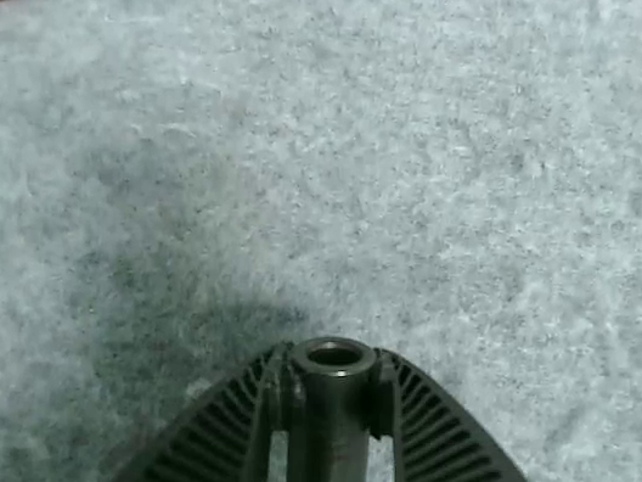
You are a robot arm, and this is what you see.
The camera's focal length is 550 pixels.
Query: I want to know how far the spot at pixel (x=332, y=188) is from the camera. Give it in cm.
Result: 19.7 centimetres.
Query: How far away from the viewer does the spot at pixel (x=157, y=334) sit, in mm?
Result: 172 millimetres.
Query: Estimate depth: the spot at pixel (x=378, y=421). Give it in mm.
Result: 117 millimetres.
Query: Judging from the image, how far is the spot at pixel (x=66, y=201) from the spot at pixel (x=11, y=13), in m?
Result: 0.099 metres.
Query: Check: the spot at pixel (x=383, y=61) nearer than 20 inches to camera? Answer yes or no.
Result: Yes.
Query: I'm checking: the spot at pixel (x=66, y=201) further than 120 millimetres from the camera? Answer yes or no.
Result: Yes.
